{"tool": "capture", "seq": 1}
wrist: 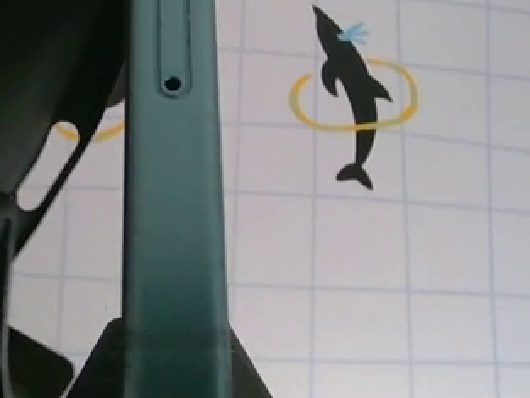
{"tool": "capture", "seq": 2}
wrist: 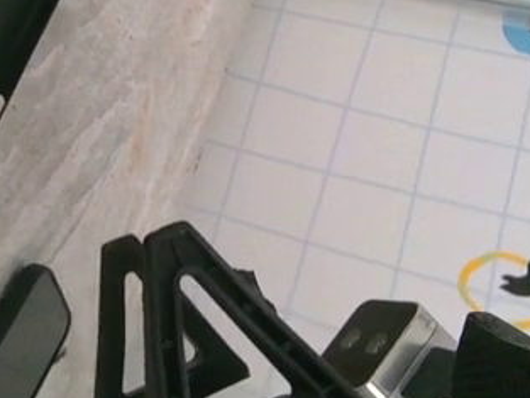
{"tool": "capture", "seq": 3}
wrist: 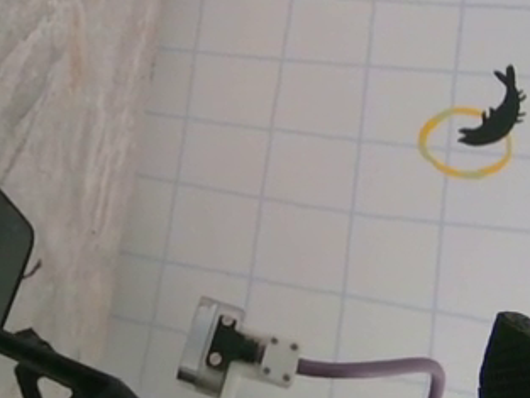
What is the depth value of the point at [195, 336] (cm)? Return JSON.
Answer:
{"result_cm": 31.4}
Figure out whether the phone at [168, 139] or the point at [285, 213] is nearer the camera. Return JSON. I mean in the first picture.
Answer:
{"result": "phone at [168, 139]"}
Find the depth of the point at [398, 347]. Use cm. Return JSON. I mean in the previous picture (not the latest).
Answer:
{"result_cm": 25.0}
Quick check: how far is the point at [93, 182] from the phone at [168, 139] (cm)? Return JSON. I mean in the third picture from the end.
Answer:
{"result_cm": 54.8}
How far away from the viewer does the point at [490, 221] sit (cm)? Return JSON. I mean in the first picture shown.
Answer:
{"result_cm": 71.5}
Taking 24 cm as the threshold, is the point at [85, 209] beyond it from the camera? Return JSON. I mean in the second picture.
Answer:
{"result": true}
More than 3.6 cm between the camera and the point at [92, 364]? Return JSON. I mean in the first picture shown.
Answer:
{"result": true}
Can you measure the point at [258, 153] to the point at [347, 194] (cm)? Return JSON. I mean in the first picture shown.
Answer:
{"result_cm": 9.7}
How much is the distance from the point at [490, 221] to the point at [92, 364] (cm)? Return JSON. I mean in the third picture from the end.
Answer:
{"result_cm": 68.2}
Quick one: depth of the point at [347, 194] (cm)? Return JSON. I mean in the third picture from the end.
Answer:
{"result_cm": 67.2}
